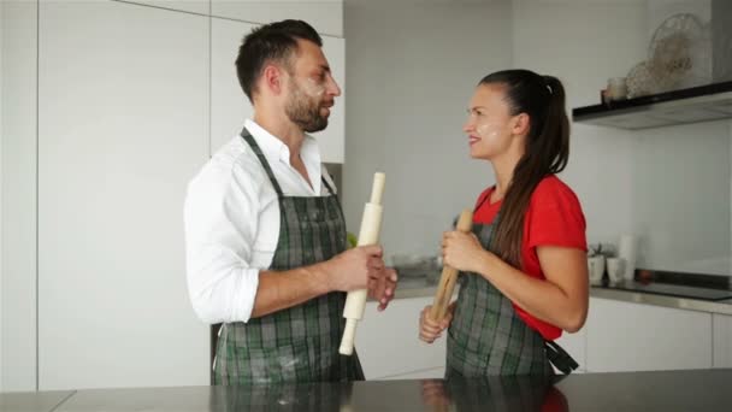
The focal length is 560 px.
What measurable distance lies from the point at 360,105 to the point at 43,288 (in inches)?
74.1

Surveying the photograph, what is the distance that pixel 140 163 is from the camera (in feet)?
7.55

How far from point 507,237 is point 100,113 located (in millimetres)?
1756

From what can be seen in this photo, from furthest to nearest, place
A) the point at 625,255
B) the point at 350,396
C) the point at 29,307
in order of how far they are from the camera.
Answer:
1. the point at 625,255
2. the point at 29,307
3. the point at 350,396

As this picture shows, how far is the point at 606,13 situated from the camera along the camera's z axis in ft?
10.6

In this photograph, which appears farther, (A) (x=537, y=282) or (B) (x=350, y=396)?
(A) (x=537, y=282)

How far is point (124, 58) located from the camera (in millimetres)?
2273

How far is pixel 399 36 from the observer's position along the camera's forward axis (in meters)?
3.44

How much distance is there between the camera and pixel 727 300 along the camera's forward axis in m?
2.30

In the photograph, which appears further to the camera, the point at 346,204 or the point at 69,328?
the point at 346,204

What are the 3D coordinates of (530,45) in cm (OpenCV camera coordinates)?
(110, -108, 375)

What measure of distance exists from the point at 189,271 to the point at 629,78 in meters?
2.46

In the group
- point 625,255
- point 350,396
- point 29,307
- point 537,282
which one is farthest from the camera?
point 625,255

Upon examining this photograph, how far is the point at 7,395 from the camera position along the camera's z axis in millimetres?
857

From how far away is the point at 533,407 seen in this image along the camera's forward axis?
0.80 m

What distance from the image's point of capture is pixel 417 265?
10.9ft

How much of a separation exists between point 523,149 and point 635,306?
1638 millimetres

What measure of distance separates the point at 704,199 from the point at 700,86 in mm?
641

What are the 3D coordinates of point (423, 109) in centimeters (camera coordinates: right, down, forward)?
(36, -62, 356)

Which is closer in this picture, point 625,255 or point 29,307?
point 29,307

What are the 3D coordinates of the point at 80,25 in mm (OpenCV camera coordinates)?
(-1119, -704, 2191)

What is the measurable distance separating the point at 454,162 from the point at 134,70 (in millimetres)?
2110

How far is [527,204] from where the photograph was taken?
1.20m
